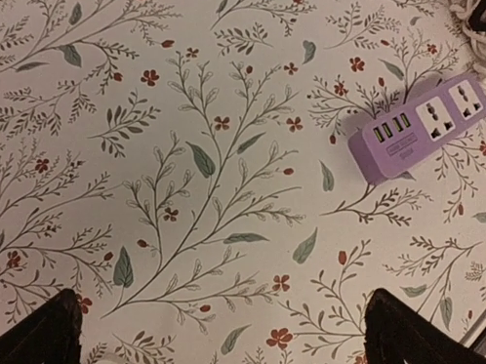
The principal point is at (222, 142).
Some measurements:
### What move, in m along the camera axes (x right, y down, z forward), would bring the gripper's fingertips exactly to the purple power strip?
(0.153, -0.059, 0.155)

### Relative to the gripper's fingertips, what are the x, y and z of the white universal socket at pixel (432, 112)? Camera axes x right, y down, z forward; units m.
(0.186, -0.079, 0.161)

